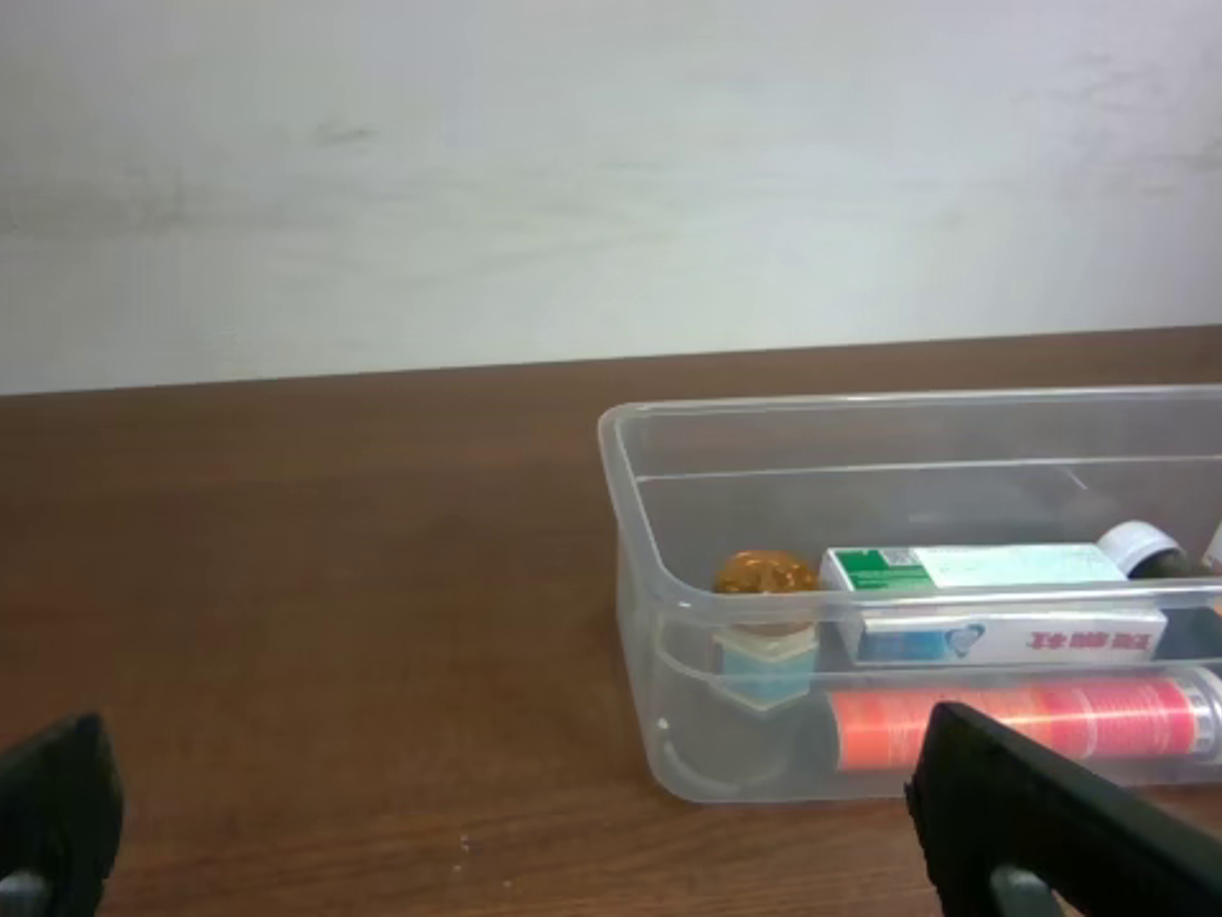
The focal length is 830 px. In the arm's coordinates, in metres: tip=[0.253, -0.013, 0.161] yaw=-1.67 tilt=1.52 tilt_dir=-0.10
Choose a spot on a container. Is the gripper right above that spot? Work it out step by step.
Container: at (803, 475)
Going straight down, the gripper lands: below the picture
Gap right in the picture ~ 0.119 m
Gap up in the picture ~ 0.244 m
Picture right, in the arm's axes = (cos(yaw), sin(yaw)) = (cos(-1.67), sin(-1.67)) = (-0.099, -0.995)
Picture up, in the arm's axes = (-sin(yaw), cos(yaw)) = (0.995, -0.099)
Move = gap right * picture right + gap up * picture up = 0.119 * (-0.099, -0.995) + 0.244 * (0.995, -0.099) = (0.231, -0.143) m
Goal = tip + move = (0.253, -0.013) + (0.231, -0.143) = (0.484, -0.156) m
Distance to move = sqrt(0.231**2 + (-0.143)**2) = 0.272 m
Lined up (within 0.02 m)? 0.272 >= 0.02, so no
